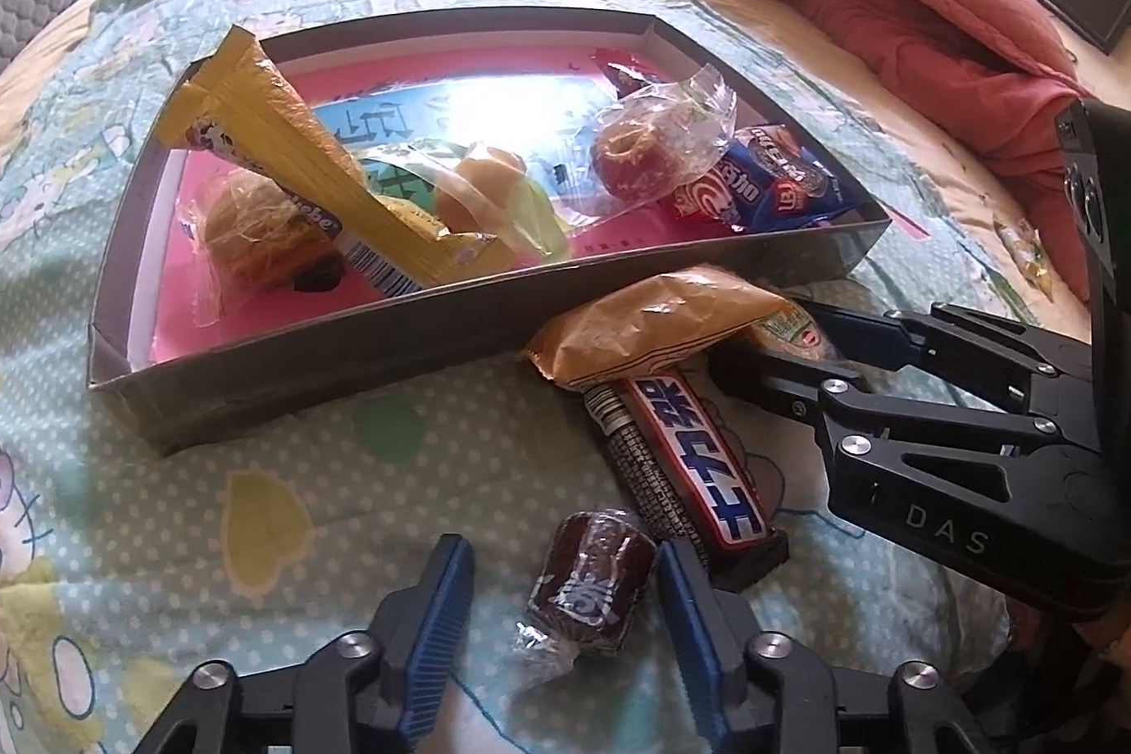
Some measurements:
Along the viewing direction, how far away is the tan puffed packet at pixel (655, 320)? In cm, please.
13.2 centimeters
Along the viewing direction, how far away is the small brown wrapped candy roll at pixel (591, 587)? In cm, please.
10.5 centimeters
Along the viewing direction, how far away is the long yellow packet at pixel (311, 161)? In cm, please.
10.3 centimeters
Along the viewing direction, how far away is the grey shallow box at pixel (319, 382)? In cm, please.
12.4 centimeters
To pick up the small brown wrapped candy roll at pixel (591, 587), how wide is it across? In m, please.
0.024 meters
